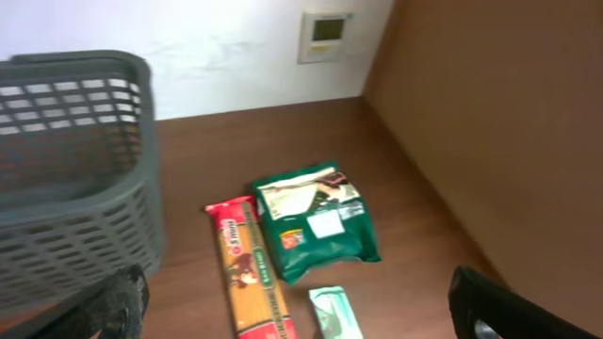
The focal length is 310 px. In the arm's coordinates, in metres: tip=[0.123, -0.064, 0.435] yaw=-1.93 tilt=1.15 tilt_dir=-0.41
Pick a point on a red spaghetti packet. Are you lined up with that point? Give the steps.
Red spaghetti packet: at (260, 314)
Spot straight below the gripper: below the image
Gap right in the image ≈ -0.014 m
Gap up in the image ≈ 0.108 m
Image right, in the arm's axes = (cos(yaw), sin(yaw)) = (cos(-1.93), sin(-1.93)) = (-0.352, -0.936)
Image up, in the arm's axes = (-sin(yaw), cos(yaw)) = (0.936, -0.352)
Move = gap right × image right + gap up × image up = -0.014 × (-0.352, -0.936) + 0.108 × (0.936, -0.352) = (0.106, -0.025) m
Goal = tip + move = (0.123, -0.064) + (0.106, -0.025) = (0.229, -0.089) m
Length of the move = √(0.106² + (-0.025)²) = 0.109 m
Lined up (within 0.02 m)? 0.109 ≥ 0.02, so no
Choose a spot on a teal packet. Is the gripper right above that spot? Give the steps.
Teal packet: at (327, 312)
Spot straight below the gripper: below the image
Gap right in the image ≈ 0.090 m
Gap up in the image ≈ 0.112 m
Image right, in the arm's axes = (cos(yaw), sin(yaw)) = (cos(-1.93), sin(-1.93)) = (-0.352, -0.936)
Image up, in the arm's axes = (-sin(yaw), cos(yaw)) = (0.936, -0.352)
Move = gap right × image right + gap up × image up = 0.090 × (-0.352, -0.936) + 0.112 × (0.936, -0.352) = (0.073, -0.124) m
Goal = tip + move = (0.123, -0.064) + (0.073, -0.124) = (0.196, -0.188) m
Length of the move = √(0.073² + (-0.124)²) = 0.144 m
Lined up (within 0.02 m)? 0.144 ≥ 0.02, so no
